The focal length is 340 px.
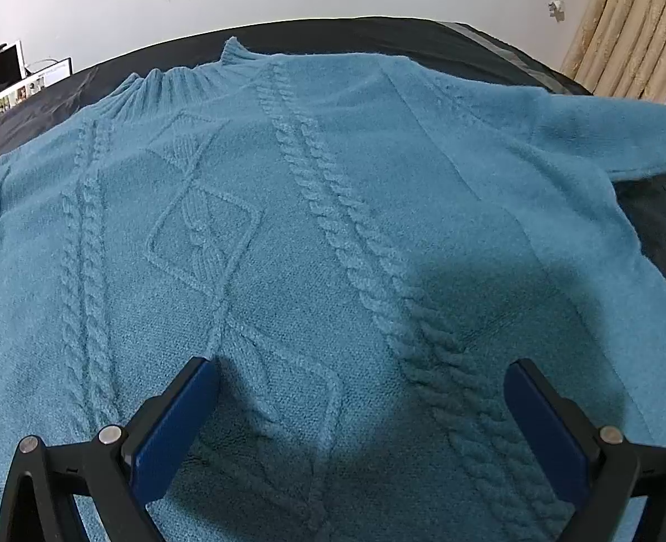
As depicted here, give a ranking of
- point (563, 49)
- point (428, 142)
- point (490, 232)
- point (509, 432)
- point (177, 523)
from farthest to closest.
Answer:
point (563, 49) > point (428, 142) > point (490, 232) > point (509, 432) > point (177, 523)

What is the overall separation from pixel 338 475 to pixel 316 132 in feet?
0.57

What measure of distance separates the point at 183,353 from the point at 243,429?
0.115ft

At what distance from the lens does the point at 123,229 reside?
14.4cm

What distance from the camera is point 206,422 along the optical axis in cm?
10.3

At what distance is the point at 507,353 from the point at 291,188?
12.3 centimetres

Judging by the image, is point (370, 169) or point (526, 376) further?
point (370, 169)

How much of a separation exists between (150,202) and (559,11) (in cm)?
123.7

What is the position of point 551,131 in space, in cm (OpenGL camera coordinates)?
(15.4, 9.9, -19.5)

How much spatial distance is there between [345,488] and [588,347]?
4.79 inches

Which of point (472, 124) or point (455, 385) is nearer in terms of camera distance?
point (455, 385)

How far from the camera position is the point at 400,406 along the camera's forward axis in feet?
0.36

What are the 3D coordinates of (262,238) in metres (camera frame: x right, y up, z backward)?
(-0.030, 0.014, -0.146)

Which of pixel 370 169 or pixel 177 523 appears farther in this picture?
pixel 370 169

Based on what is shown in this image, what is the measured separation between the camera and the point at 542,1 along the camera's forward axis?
66.6 centimetres

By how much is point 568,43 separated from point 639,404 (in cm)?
126.9

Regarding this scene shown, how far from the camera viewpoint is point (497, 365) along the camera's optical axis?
0.392ft

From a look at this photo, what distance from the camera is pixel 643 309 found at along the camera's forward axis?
134 mm

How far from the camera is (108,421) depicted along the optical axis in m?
0.10

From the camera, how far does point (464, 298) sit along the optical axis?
0.14 metres

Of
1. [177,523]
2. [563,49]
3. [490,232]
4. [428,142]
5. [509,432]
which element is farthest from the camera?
[563,49]

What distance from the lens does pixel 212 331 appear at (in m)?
0.12

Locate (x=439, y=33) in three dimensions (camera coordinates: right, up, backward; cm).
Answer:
(14.6, 33.9, -39.0)
